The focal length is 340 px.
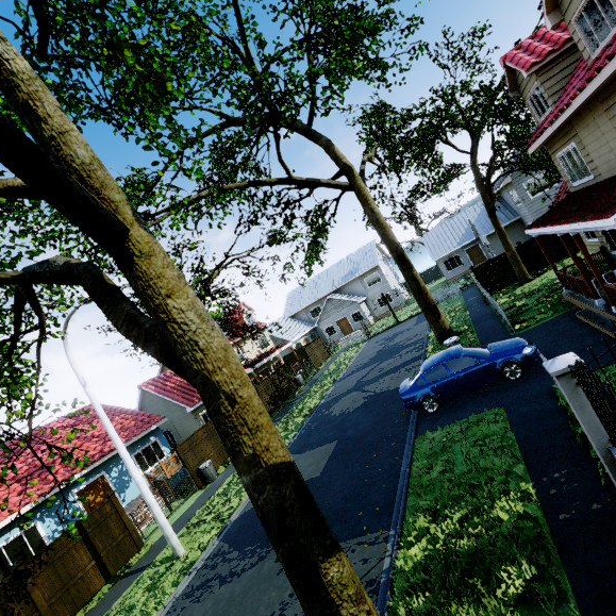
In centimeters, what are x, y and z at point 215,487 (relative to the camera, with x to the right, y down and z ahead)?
(-440, 855, 1604)

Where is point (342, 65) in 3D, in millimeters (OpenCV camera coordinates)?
(1186, -8439, 12027)

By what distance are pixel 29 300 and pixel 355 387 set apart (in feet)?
55.3

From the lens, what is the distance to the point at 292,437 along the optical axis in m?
17.3

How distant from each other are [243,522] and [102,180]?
11.8 meters

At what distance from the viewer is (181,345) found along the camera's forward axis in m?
2.94

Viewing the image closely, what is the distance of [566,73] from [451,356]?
988 centimetres

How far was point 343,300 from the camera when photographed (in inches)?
1657

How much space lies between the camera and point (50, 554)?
11.5 metres

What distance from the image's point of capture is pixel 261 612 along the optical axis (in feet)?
23.4

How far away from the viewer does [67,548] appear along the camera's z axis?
467 inches

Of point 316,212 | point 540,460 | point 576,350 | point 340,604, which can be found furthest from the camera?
point 316,212

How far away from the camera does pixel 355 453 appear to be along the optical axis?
465 inches

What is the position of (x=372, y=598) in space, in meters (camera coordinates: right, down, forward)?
(1.17, 5.26, 6.04)

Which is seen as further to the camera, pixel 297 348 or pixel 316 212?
pixel 297 348

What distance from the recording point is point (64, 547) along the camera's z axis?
1184 centimetres

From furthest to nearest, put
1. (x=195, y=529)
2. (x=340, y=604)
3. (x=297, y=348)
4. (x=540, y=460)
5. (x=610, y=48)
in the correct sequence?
(x=297, y=348)
(x=195, y=529)
(x=610, y=48)
(x=540, y=460)
(x=340, y=604)

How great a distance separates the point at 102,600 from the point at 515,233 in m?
35.5

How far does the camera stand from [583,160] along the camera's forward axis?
11.4 m

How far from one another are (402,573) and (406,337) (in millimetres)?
20513

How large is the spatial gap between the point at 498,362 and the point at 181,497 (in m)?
15.0

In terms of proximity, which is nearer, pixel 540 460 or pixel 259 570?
pixel 540 460

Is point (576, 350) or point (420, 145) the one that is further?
point (420, 145)
